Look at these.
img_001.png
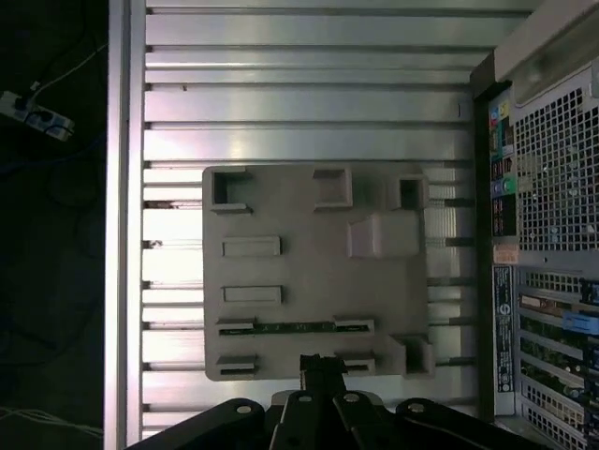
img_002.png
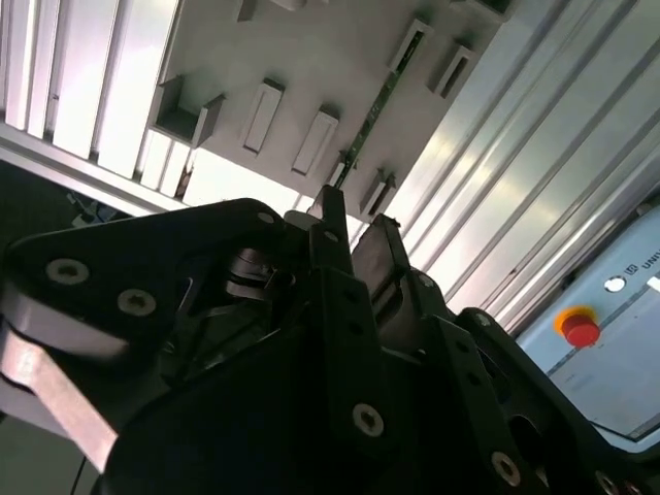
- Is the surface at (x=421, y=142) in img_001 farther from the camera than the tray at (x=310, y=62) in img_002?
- Yes.
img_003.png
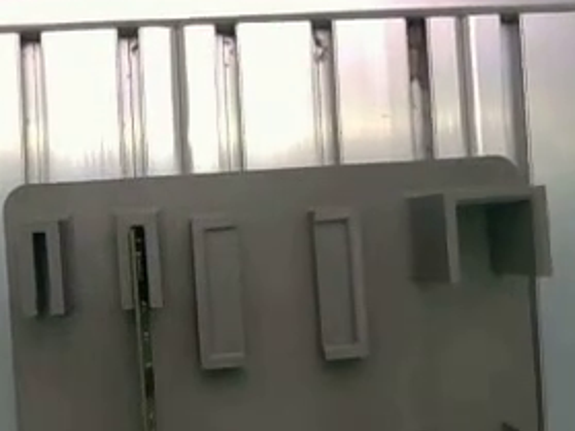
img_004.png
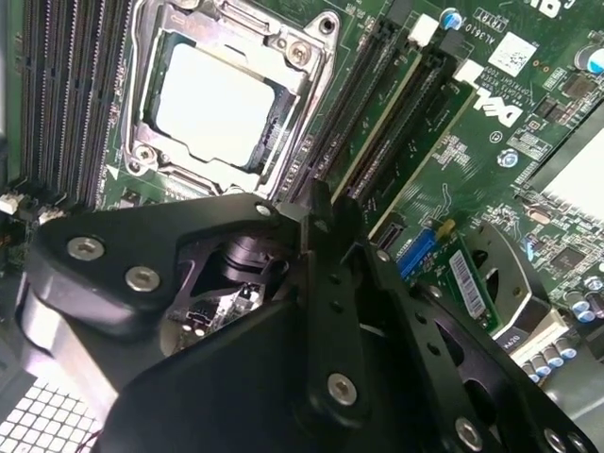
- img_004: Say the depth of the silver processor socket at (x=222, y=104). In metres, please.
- 0.153 meters.
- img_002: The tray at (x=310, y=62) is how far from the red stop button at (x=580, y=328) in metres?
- 0.321 meters.
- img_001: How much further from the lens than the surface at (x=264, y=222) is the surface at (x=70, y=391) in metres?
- 0.786 meters.
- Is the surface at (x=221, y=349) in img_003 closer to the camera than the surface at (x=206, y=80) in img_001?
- Yes.
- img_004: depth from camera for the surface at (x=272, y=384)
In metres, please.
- 0.068 meters.
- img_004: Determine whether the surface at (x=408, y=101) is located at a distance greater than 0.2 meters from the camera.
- No.
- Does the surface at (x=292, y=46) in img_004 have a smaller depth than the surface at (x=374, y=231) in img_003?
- Yes.
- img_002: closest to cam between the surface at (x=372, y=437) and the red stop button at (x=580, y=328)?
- The surface at (x=372, y=437).
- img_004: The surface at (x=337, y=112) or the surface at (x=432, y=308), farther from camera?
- The surface at (x=337, y=112).
